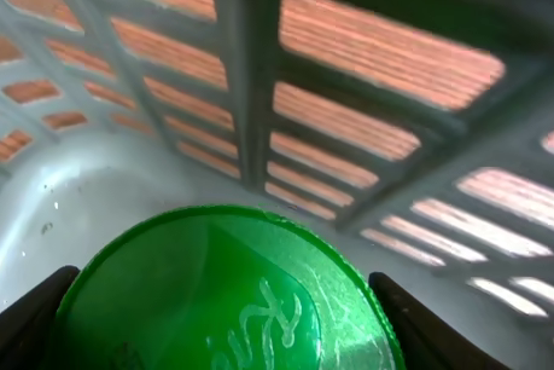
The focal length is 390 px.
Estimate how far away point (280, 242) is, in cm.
7.2
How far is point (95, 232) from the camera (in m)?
0.17
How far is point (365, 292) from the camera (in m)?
0.07
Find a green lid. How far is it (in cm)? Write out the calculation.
Pixel: (217, 290)
Edges: (70, 287), (368, 287)
Size in the image = 368 - 70 = 298 px
Actual size ≈ 5.2 cm
Depth = focal length · actual size / size in the image = 390 · 5.2 / 298 = 6.8 cm
